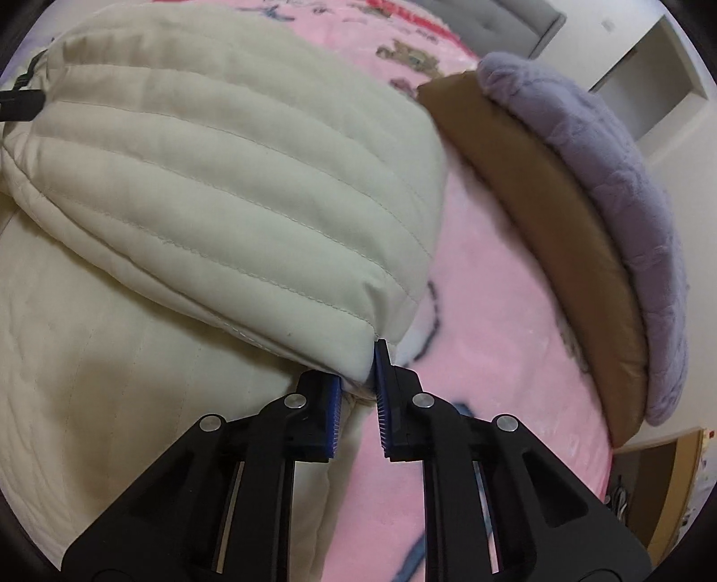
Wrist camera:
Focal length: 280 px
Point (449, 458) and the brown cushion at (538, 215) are 26.6 centimeters apart.
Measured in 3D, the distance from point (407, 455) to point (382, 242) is 7.7 centimeters.
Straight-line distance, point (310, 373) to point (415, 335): 8.7 centimeters.
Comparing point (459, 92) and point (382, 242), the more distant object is point (459, 92).
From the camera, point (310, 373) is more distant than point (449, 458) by 3.9 centimeters.
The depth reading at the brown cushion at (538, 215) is 23.0 centimeters.
